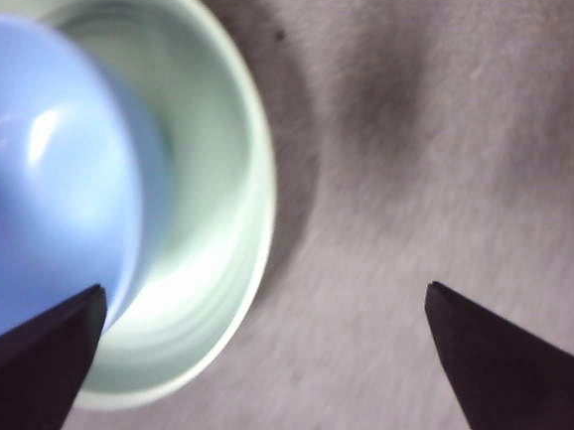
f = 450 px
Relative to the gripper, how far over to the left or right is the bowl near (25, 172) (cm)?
For the bowl near (25, 172): 12.8 centimeters left.

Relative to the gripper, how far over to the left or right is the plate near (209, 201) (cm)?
For the plate near (209, 201): 2.7 centimeters left.

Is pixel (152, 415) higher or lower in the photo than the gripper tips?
In the photo, pixel (152, 415) appears lower than the gripper tips.

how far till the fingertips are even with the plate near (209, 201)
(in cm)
The plate near (209, 201): 8.8 centimeters.

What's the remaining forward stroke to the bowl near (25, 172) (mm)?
121 millimeters ahead.

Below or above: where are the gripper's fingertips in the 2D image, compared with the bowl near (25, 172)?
The gripper's fingertips appear below the bowl near (25, 172) in the 2D image.

